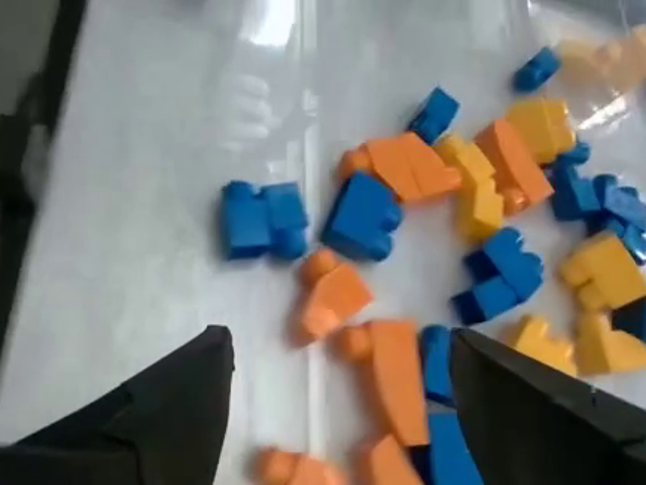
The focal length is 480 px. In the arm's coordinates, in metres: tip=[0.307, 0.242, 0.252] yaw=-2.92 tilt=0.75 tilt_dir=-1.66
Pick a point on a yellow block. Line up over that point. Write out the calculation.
Yellow block: pixel (532, 339)
Going straight down, the gripper lands at: (213, 411)
Gap right in the picture ≈ 0.275 m
Gap up in the picture ≈ 0.065 m
Picture right, in the arm's axes = (cos(yaw), sin(yaw)) = (cos(-2.92), sin(-2.92)) = (-0.976, -0.220)
Picture up, in the arm's axes = (-sin(yaw), cos(yaw)) = (0.220, -0.976)
Move = gap right × picture right + gap up × picture up = 0.275 × (-0.976, -0.220) + 0.065 × (0.220, -0.976) = (-0.254, -0.124) m
New position = tip + move = (0.307, 0.242) + (-0.254, -0.124) = (0.053, 0.118) m
Distance to move = √((-0.254)² + (-0.124)²) = 0.283 m
Lined up already (within 0.02 m)? 0.283 ≥ 0.02, so no
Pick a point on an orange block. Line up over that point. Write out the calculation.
Orange block: pixel (380, 342)
Going straight down, the gripper lands at: (213, 411)
Gap right in the picture ≈ 0.121 m
Gap up in the picture ≈ 0.052 m
Picture right, in the arm's axes = (cos(yaw), sin(yaw)) = (cos(-2.92), sin(-2.92)) = (-0.976, -0.220)
Picture up, in the arm's axes = (-sin(yaw), cos(yaw)) = (0.220, -0.976)
Move = gap right × picture right + gap up × picture up = 0.121 × (-0.976, -0.220) + 0.052 × (0.220, -0.976) = (-0.107, -0.077) m
New position = tip + move = (0.307, 0.242) + (-0.107, -0.077) = (0.200, 0.165) m
Distance to move = √((-0.107)² + (-0.077)²) = 0.132 m
Lined up already (within 0.02 m)? 0.132 ≥ 0.02, so no
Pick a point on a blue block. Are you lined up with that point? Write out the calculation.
Blue block: pixel (363, 222)
Going straight down, the gripper lands at: (213, 411)
Gap right in the picture ≈ 0.112 m
Gap up in the picture ≈ 0.153 m
Picture right, in the arm's axes = (cos(yaw), sin(yaw)) = (cos(-2.92), sin(-2.92)) = (-0.976, -0.220)
Picture up, in the arm's axes = (-sin(yaw), cos(yaw)) = (0.220, -0.976)
Move = gap right × picture right + gap up × picture up = 0.112 × (-0.976, -0.220) + 0.153 × (0.220, -0.976) = (-0.076, -0.174) m
New position = tip + move = (0.307, 0.242) + (-0.076, -0.174) = (0.231, 0.068) m
Distance to move = √((-0.076)² + (-0.174)²) = 0.190 m
Lined up (within 0.02 m)? 0.190 ≥ 0.02, so no
